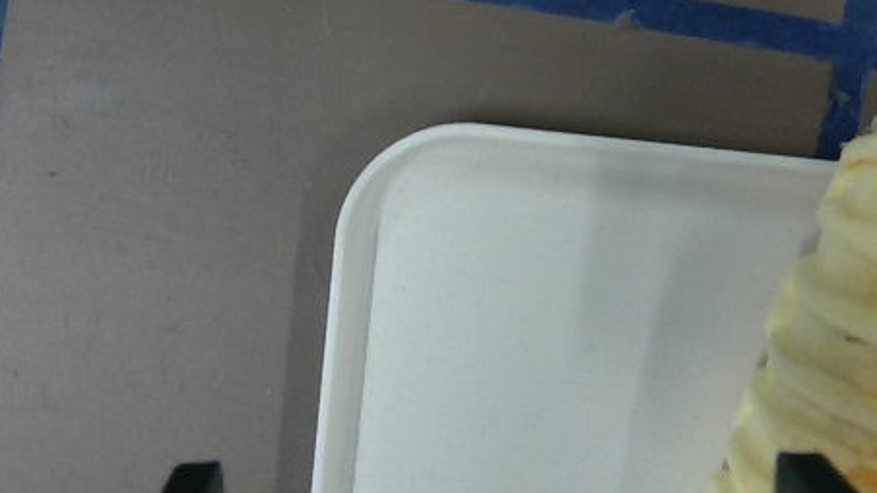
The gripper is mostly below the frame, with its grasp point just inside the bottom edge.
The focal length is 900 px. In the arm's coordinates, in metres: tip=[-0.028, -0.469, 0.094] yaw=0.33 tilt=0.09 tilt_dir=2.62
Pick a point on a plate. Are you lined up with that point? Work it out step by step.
Plate: pixel (550, 301)
Where the gripper would land: (492, 353)
Error right in the picture: about 0.016 m
Error up in the picture: about 0.015 m
Picture right, in the arm's axes = (cos(yaw), sin(yaw)) = (cos(0.33), sin(0.33)) = (0.946, 0.324)
Picture up, in the arm's axes = (-sin(yaw), cos(yaw)) = (-0.324, 0.946)
Move = error right * picture right + error up * picture up = 0.016 * (0.946, 0.324) + 0.015 * (-0.324, 0.946) = (0.010, 0.019) m
Target = tip + move = (-0.028, -0.469) + (0.010, 0.019) = (-0.018, -0.450) m
Length of the move = sqrt(0.010^2 + 0.019^2) = 0.021 m
Lined up (within 0.02 m)? 0.021 >= 0.02, so no
